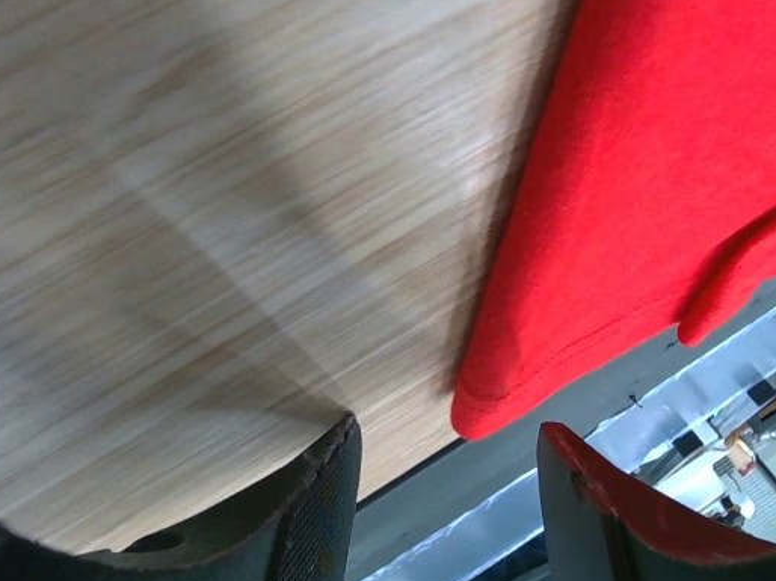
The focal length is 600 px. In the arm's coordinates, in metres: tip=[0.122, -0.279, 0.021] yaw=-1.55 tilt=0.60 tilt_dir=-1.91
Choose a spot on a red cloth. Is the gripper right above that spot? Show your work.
Red cloth: pixel (729, 135)
Going straight down, the gripper lands at: (423, 381)
Error right in the image ≈ 0.068 m
Error up in the image ≈ 0.057 m
Image right, in the arm's axes = (cos(yaw), sin(yaw)) = (cos(-1.55), sin(-1.55)) = (0.021, -1.000)
Image up, in the arm's axes = (-sin(yaw), cos(yaw)) = (1.000, 0.021)
Move = error right × image right + error up × image up = 0.068 × (0.021, -1.000) + 0.057 × (1.000, 0.021) = (0.058, -0.067) m
Target = tip + move = (0.122, -0.279) + (0.058, -0.067) = (0.180, -0.346) m
Distance to move = √(0.058² + (-0.067)²) = 0.089 m
Lined up (within 0.02 m)? 0.089 ≥ 0.02, so no
